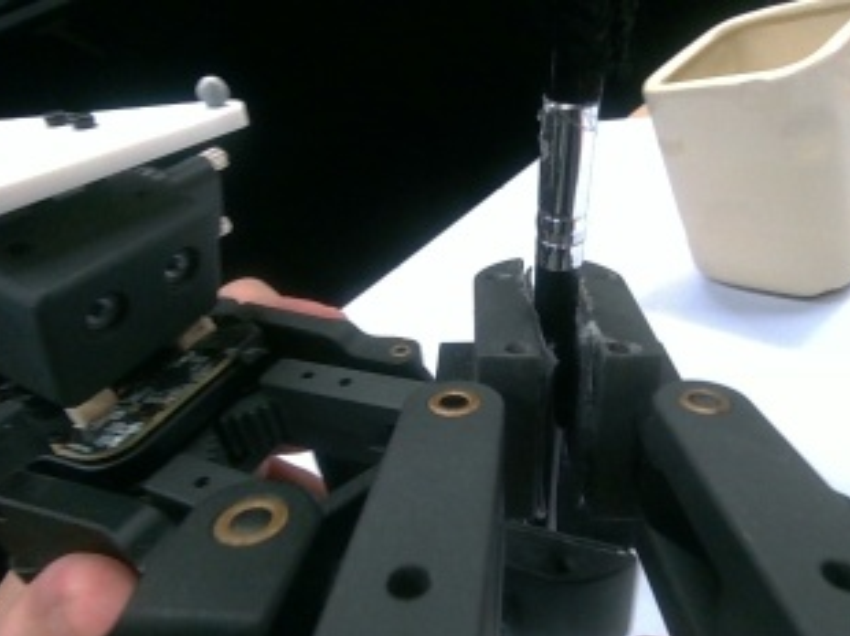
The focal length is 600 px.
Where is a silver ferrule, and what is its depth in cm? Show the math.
Location: (568, 132)
Opposite edges: (563, 270), (569, 106)
Size in the image = √((569 − 563)² + (270 − 106)²) = 164 px
Physical size ≈ 2.5 cm
Depth = focal length × physical size ÷ size in the image = 600 × 2.5 ÷ 164 = 9.1 cm
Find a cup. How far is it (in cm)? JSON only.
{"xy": [774, 100], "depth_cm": 21.6}
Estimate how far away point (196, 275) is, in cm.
13.7
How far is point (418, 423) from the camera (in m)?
0.070
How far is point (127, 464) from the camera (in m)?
0.115
